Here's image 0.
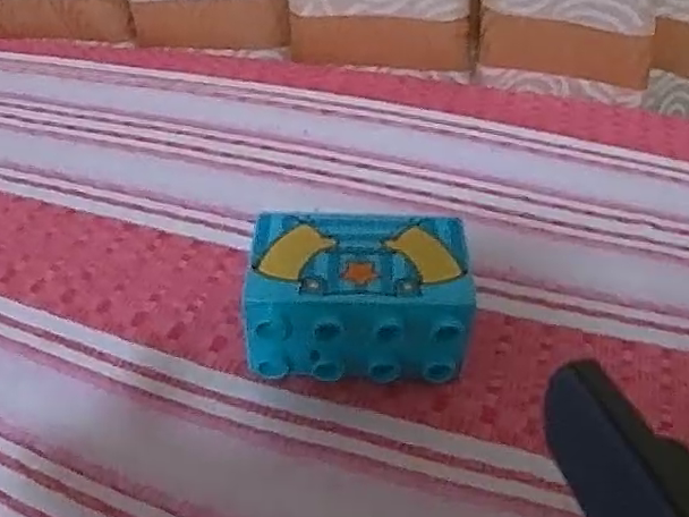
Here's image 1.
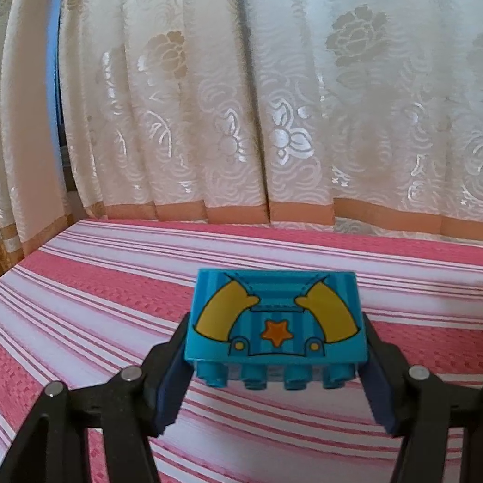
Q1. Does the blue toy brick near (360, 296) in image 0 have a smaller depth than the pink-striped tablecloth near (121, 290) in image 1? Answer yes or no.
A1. Yes

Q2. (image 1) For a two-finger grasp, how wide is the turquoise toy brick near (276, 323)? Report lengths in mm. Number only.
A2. 42

